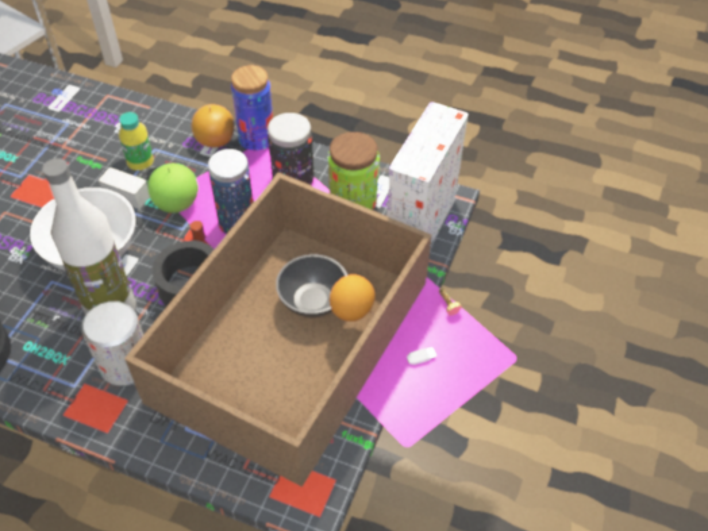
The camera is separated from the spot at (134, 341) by one hundred twelve centimetres.
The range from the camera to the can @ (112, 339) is one hundred ten centimetres.
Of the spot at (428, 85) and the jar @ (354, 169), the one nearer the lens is the jar @ (354, 169).
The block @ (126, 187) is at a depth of one hundred thirty-six centimetres.
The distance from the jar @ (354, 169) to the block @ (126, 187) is thirty-eight centimetres.
